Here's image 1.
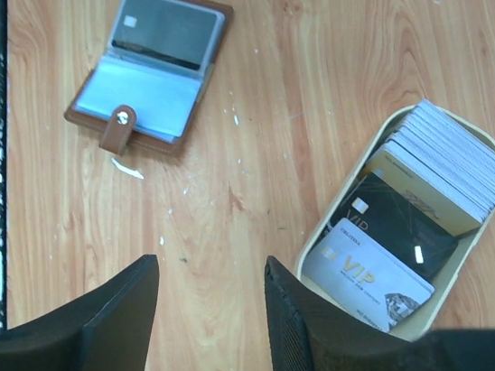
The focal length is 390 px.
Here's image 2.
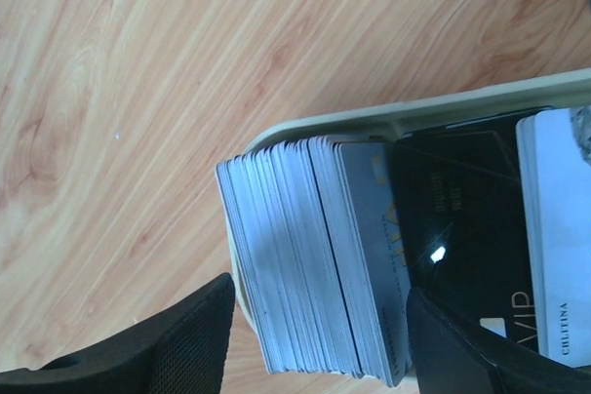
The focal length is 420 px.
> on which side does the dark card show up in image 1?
right
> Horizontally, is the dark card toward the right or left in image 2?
right
